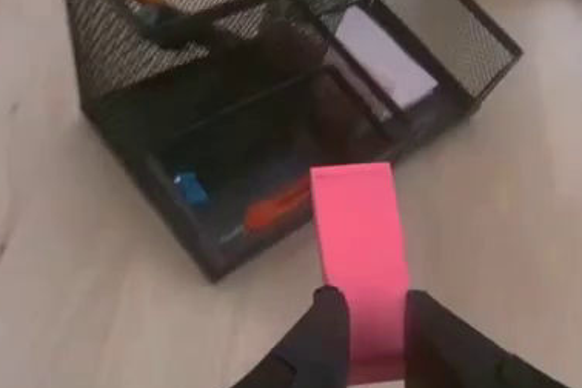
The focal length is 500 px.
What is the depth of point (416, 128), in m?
0.240
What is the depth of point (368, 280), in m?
0.108
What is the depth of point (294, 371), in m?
0.069
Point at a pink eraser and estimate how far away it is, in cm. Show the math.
Position in the image: (354, 196)
Endpoints: (350, 165), (380, 381)
Span in pixels = √((380 - 350)² + (381 - 165)²) = 218 px
Actual span ≈ 5.0 cm
Depth = focal length × actual span / span in pixels = 500 × 5.0 / 218 = 11.5 cm
